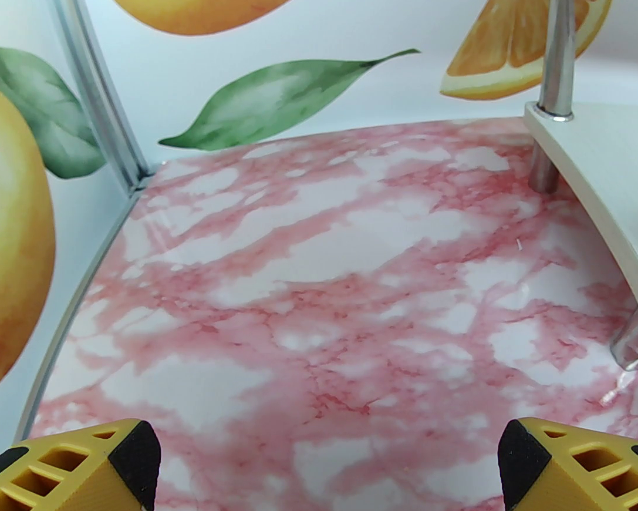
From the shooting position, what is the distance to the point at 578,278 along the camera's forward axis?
0.672 ft

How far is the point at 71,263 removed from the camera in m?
0.36

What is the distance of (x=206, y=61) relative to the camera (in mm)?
381

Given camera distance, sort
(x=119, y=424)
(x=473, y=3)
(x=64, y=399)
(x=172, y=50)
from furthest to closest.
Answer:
1. (x=172, y=50)
2. (x=473, y=3)
3. (x=64, y=399)
4. (x=119, y=424)

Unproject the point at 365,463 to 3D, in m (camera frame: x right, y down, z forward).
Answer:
(0.021, 0.094, 0.160)

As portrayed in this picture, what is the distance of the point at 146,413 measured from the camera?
198mm

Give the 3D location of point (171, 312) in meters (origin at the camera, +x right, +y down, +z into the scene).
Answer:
(-0.099, 0.038, 0.253)

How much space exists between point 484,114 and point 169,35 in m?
0.36

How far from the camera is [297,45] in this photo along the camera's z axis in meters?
0.37

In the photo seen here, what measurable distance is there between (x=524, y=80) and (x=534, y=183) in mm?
176

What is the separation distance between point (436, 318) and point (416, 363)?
3.0cm

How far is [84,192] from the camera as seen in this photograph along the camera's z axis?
0.39 m

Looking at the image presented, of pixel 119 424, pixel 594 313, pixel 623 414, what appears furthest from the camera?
pixel 594 313

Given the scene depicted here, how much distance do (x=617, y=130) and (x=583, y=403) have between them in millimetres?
183

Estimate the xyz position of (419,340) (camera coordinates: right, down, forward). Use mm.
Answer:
(53, 45, 203)

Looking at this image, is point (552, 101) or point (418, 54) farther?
point (418, 54)

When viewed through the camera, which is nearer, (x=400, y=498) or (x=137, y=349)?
(x=400, y=498)

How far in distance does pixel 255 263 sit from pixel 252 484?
0.15 meters

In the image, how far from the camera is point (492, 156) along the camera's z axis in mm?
312

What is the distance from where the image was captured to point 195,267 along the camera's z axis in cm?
28.2

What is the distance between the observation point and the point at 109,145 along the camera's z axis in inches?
16.61

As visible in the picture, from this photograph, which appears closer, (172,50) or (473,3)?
(473,3)

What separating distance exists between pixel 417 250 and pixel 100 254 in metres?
0.31
